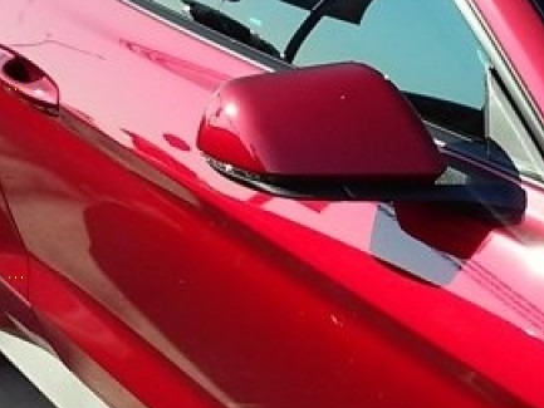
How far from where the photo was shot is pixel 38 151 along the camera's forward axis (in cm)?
252

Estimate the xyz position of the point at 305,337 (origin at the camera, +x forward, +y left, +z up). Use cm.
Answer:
(193, -5, -19)

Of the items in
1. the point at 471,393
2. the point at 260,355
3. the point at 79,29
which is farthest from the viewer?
the point at 79,29

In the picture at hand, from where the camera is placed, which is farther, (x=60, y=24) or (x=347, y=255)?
(x=60, y=24)

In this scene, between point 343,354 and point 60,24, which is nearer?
point 343,354

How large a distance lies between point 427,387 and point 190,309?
58cm

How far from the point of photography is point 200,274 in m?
2.14

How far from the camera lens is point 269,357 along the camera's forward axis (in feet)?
6.64

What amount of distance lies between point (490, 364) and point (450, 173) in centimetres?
26

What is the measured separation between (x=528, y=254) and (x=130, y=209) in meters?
0.85

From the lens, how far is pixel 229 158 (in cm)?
174

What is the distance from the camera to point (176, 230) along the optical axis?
2.17 meters

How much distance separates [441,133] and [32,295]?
3.88ft

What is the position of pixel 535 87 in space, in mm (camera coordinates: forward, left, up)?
(1707, -334, 148)

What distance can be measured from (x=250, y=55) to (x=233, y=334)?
16.9 inches

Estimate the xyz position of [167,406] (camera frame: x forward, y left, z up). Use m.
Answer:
(2.37, 0.18, -0.34)

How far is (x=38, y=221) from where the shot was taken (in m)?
2.62

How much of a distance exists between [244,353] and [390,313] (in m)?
0.38

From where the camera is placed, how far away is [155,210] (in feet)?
7.29

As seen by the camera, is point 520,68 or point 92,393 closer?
point 520,68

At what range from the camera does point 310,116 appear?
5.52 ft

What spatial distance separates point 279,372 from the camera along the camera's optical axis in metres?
2.01

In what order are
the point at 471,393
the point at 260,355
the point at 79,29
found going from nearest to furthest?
1. the point at 471,393
2. the point at 260,355
3. the point at 79,29
